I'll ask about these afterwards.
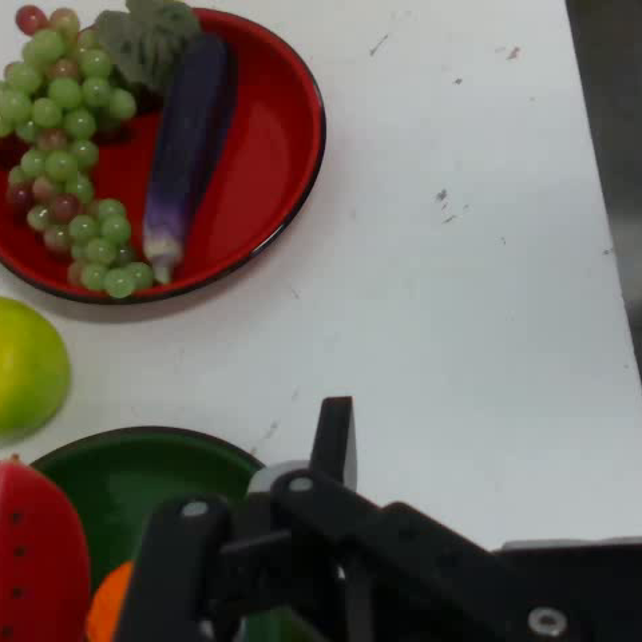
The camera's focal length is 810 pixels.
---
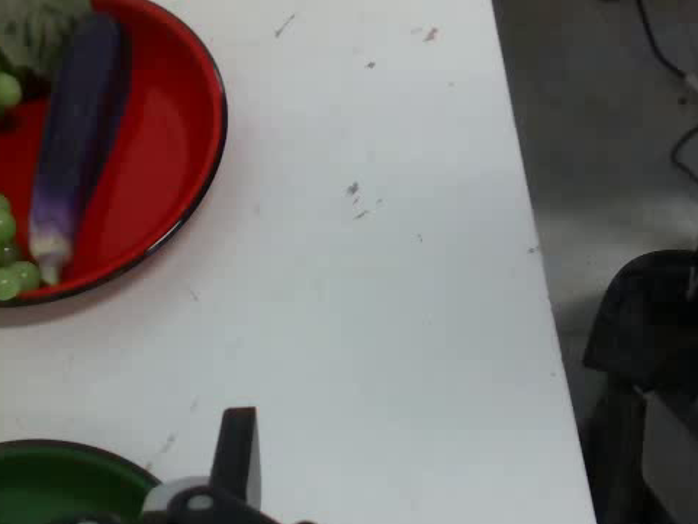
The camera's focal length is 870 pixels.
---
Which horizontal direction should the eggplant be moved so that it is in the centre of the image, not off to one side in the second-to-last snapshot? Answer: right
